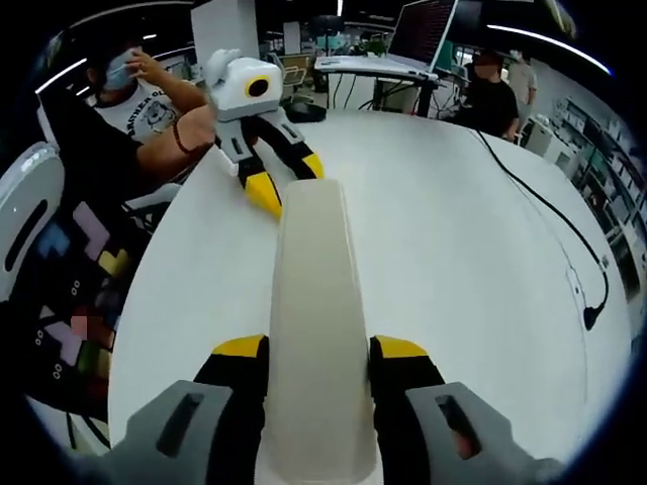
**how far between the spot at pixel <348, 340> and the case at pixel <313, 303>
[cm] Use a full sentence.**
The real-world distance between the spot at pixel <348, 340> and the case at pixel <313, 303> is approximately 2.9 centimeters.

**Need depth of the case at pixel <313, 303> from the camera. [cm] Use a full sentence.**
Looking through the camera, the case at pixel <313, 303> is about 12.1 centimeters away.

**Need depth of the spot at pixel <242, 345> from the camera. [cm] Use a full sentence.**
The spot at pixel <242, 345> appears at a camera distance of 9.3 centimeters.

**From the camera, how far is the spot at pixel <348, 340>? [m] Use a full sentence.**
The camera sees the spot at pixel <348, 340> at a depth of 0.106 meters.

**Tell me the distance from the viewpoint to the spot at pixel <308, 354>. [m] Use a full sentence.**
The z-distance from the camera to the spot at pixel <308, 354> is 0.101 meters.

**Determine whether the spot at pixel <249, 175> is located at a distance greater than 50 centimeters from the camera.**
no

